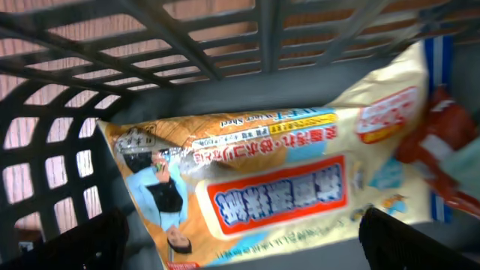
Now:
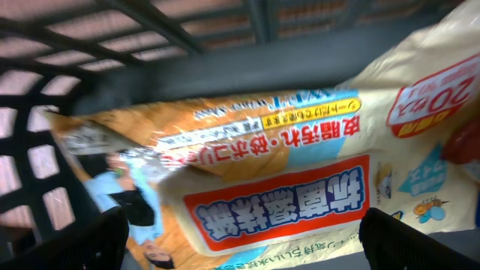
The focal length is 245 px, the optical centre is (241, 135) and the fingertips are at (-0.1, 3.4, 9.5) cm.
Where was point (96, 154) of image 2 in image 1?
[142, 153]
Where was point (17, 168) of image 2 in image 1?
[66, 167]
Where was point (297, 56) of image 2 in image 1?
[292, 84]
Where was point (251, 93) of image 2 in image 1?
[260, 110]
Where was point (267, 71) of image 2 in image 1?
[269, 95]
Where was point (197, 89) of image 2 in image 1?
[214, 107]
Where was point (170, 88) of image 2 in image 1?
[192, 106]
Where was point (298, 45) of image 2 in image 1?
[292, 76]
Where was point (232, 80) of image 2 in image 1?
[242, 100]
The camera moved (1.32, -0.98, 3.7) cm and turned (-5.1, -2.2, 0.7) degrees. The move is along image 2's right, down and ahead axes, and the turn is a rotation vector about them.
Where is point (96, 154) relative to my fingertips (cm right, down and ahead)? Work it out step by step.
Match in image 1: (142, 153)
Lens distortion: small
Corrected for the turn = (142, 153) rotated by (5.1, 2.2, -0.7) degrees = (153, 132)
Shift in x = 153 - 96 = 57 px
Pixels from centre = 153 - 241 = -88 px
Depth = (focal length * move right - pixels from centre * move ahead) / shift = (245 * 1.32 - (-88) * 3.7) / 57 = (323.4 - (-325.6)) / 57 = 649 / 57 = 11.4 cm
Right of the camera = (x - centre x) * depth / focal length = (96 - 241) * 11.4 / 245 = -6.7 cm
Down from the camera = (y - centre y) * depth / focal length = (154 - 135) * 11.4 / 245 = 0.9 cm
Offset = (right, down, depth) - fingertips = (-6.7, 0.9, 11.4) - (-0.1, 3.4, 9.5) = (-6.6, -2.5, 1.9) cm
Between the fingers? no
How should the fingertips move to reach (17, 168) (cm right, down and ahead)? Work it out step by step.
Match in image 1: (66, 167)
Lens distortion: small
Corrected for the turn = (66, 167) rotated by (5.1, 2.2, -0.7) degrees = (81, 146)
Shift in x = 81 - 17 = 64 px
Pixels from centre = 81 - 241 = -160 px
Depth = (focal length * move right - pixels from centre * move ahead) / shift = (245 * 1.32 - (-160) * 3.7) / 64 = (323.4 - (-592)) / 64 = 915.4 / 64 = 14.3 cm
Right of the camera: about -13.3 cm
Down from the camera: about 1.9 cm
Offset = (right, down, depth) - fingertips = (-13.3, 1.9, 14.3) - (-0.1, 3.4, 9.5) = (-13.2, -1.5, 4.8) cm
Between the fingers? no
